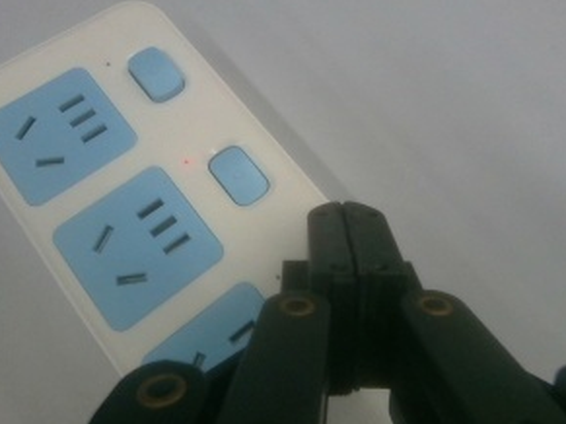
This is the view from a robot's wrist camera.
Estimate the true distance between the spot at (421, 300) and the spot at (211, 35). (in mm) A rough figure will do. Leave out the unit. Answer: 142
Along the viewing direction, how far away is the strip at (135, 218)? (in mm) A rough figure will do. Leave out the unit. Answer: 117
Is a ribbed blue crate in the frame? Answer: No
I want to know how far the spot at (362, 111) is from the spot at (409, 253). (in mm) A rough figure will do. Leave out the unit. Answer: 58
